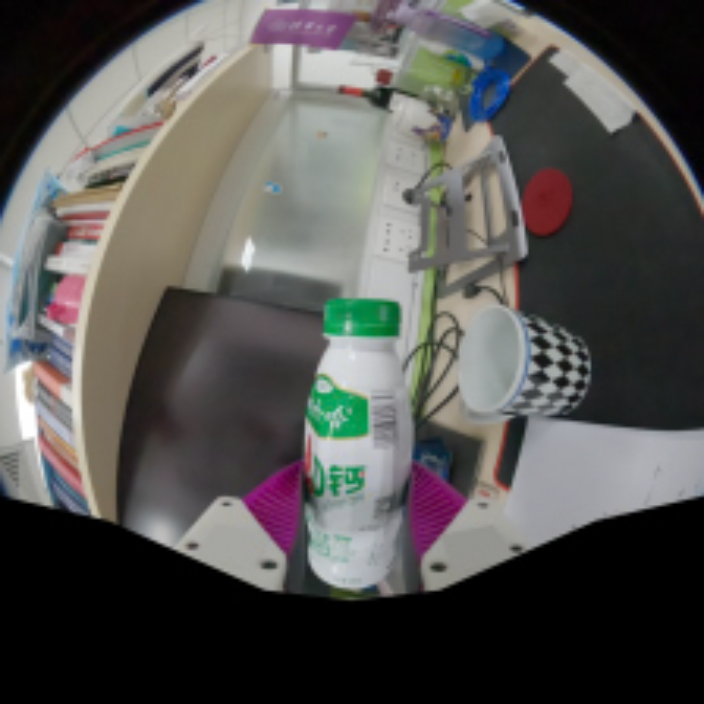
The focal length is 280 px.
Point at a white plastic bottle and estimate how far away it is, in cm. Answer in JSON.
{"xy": [356, 441], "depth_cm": 10.4}
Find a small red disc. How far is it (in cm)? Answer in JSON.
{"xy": [554, 202], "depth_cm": 18.8}
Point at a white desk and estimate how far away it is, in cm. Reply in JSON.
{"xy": [315, 196], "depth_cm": 48.0}
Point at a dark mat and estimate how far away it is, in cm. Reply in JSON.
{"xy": [221, 372], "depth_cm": 33.9}
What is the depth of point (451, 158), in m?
0.452
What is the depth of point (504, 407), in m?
0.154
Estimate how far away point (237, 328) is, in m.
0.363
